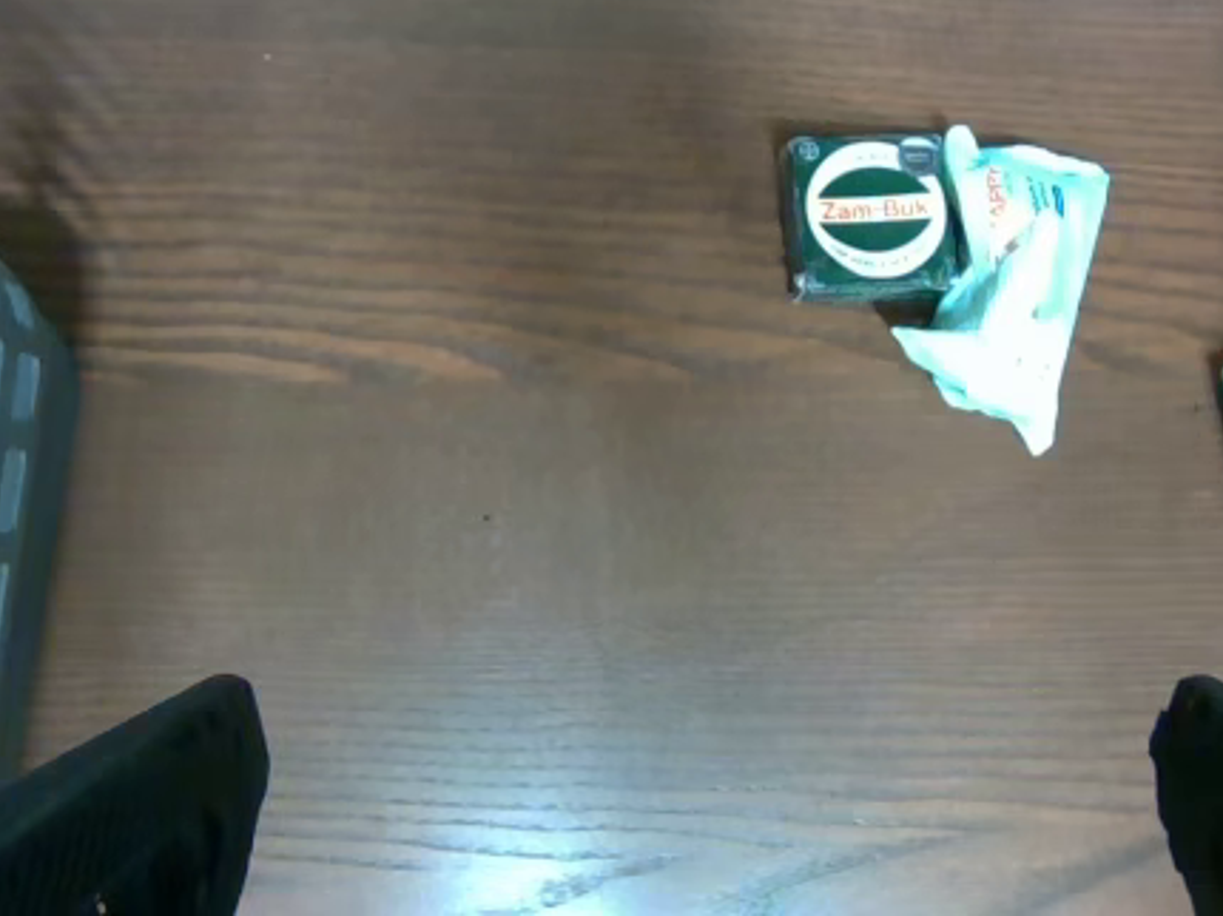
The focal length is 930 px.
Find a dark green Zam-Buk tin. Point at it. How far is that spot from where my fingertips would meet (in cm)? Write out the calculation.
Where the fingertips would meet: at (692, 733), depth: about 9.5 cm
Dark green Zam-Buk tin: at (874, 234), depth: about 36.1 cm
Ahead = object depth - fingertip depth = 36.1 - 9.5 = 26.6 cm
Right of the fingertips: about 6.8 cm
Down from the fingertips: about -10.1 cm
Total distance = sqrt(ahead^2 + right^2 + down^2) = sqrt(26.6^2 + 6.8^2 + (-10.1)^2) = 29.3 cm
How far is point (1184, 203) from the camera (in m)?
0.40
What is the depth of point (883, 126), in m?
0.40
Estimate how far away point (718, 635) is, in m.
0.36
